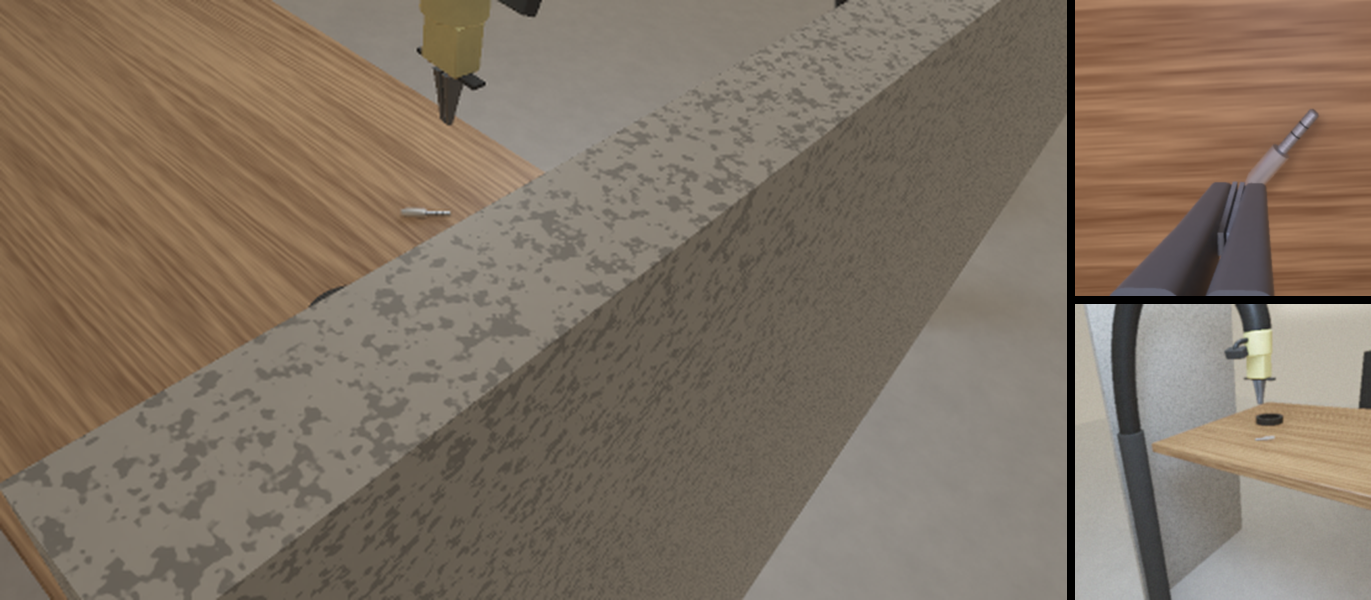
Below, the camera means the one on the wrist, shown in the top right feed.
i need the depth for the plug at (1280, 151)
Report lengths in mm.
255mm
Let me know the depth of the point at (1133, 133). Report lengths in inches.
10.8in
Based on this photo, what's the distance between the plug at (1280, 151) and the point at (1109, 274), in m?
0.144m
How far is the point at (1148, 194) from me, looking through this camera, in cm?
28.7cm
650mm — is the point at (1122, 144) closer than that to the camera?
yep
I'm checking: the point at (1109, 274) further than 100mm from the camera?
yep
